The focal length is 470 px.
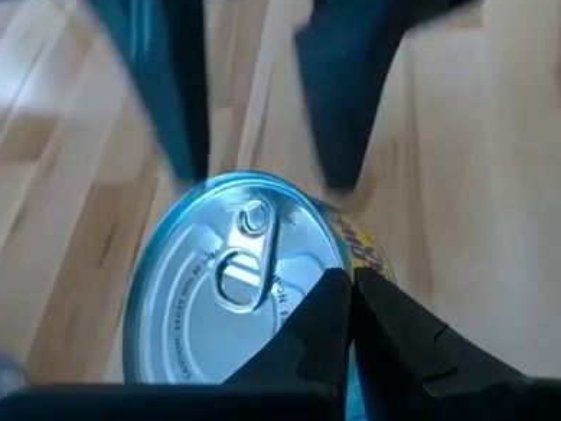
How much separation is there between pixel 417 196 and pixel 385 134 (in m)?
0.040

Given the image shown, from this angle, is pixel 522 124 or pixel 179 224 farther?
pixel 522 124

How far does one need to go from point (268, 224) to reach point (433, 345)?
71mm

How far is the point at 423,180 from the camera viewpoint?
0.706ft

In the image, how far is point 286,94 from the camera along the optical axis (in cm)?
26.7

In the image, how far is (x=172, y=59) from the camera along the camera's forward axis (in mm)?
118

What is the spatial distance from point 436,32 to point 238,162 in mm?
134

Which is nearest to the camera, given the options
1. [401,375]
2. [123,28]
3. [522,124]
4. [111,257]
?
[401,375]

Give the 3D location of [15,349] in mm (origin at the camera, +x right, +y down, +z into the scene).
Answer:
(-128, 67, 233)

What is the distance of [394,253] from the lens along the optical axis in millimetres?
202

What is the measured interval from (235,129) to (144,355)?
5.94 inches

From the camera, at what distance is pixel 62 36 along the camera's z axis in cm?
36.0

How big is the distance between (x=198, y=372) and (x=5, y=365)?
0.445ft

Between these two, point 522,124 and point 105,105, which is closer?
point 522,124

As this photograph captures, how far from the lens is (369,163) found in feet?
0.749

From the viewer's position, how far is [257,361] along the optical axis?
0.209ft

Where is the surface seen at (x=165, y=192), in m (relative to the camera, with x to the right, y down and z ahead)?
(-0.061, -0.010, 0.255)

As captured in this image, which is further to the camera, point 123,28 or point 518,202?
point 518,202

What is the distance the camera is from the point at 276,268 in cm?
13.0

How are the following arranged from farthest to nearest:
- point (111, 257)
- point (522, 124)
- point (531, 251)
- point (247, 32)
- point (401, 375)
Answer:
point (247, 32) > point (111, 257) > point (522, 124) > point (531, 251) > point (401, 375)

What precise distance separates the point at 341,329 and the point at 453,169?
0.531 ft

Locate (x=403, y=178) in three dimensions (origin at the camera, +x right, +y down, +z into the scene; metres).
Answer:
(0.059, -0.015, 0.219)

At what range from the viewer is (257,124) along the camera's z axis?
261 mm
